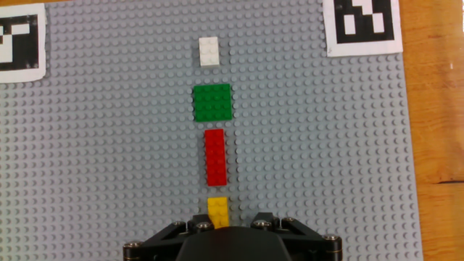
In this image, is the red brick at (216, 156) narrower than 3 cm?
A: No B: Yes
B: Yes
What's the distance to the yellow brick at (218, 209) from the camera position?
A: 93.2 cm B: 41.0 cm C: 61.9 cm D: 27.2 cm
D: 27.2 cm
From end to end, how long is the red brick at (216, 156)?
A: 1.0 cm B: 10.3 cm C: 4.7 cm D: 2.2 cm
C: 4.7 cm
